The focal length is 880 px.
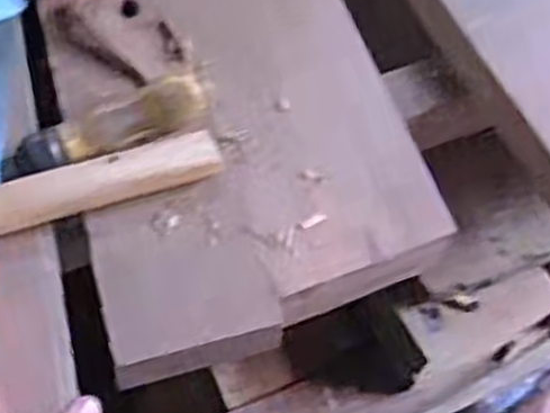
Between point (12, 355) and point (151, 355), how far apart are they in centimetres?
7.5

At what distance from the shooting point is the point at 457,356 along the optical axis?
0.684 m

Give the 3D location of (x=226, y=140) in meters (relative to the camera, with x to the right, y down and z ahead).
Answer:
(-0.031, -0.042, 0.555)

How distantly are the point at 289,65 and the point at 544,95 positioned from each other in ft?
0.546

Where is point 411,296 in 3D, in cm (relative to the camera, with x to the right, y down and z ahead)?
(9.7, 6.4, 66.2)

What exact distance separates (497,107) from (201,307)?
251 mm

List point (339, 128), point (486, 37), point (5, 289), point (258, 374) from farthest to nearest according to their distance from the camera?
point (258, 374) → point (486, 37) → point (339, 128) → point (5, 289)

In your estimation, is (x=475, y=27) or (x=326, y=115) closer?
(x=326, y=115)

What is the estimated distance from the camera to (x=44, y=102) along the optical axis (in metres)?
0.577

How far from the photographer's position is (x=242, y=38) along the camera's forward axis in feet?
1.988

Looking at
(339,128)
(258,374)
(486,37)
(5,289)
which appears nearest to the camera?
(5,289)

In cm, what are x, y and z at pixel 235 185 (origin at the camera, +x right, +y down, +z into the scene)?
(-2.4, -1.3, 53.3)

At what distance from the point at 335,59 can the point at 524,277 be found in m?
0.226

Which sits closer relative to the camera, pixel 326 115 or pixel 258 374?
pixel 326 115

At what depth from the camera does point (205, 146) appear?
53.0 cm

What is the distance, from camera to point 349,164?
54.7 cm

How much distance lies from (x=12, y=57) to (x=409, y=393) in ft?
1.263

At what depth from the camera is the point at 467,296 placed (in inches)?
26.55

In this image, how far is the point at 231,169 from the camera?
0.541m

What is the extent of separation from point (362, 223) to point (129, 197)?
5.45 inches

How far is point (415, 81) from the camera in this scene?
663mm

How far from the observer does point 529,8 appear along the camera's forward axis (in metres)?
0.643

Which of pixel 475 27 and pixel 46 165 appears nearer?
pixel 46 165
